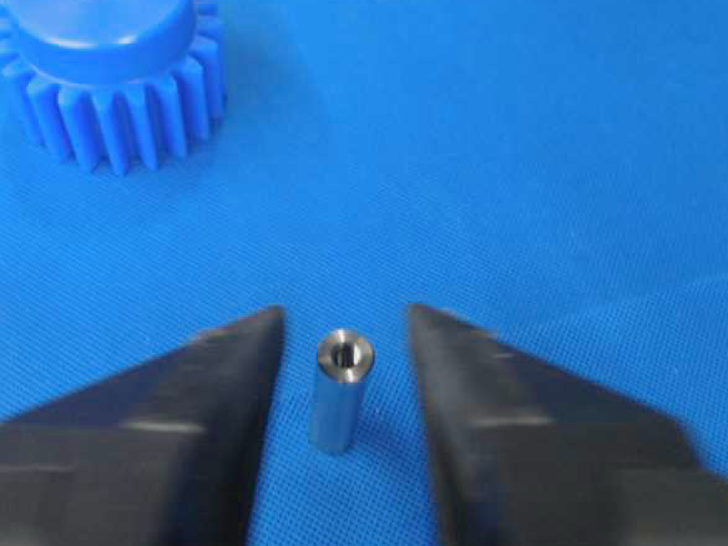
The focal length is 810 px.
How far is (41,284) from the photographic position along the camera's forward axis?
21.6 centimetres

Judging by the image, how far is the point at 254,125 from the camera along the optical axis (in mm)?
253

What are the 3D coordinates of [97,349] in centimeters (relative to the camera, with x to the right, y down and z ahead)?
(-6.8, 2.0, 20.7)

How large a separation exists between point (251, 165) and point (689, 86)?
0.503 feet

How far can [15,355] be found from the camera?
20.4 cm

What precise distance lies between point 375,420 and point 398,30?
5.73 inches

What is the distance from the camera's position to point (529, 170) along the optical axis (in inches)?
9.97

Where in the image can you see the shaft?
[340, 389]

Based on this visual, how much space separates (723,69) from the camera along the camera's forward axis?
0.29m

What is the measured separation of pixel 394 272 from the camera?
0.748ft

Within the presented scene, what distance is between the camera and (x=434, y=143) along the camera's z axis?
25.6cm

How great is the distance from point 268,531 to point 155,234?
0.09 metres

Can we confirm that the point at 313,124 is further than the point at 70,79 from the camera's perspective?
Yes

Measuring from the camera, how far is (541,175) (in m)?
0.25

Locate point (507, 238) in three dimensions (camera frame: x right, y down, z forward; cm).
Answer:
(4.2, -1.0, 23.8)

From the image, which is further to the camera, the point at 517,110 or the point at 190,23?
the point at 517,110

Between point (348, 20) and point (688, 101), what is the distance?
0.12 metres
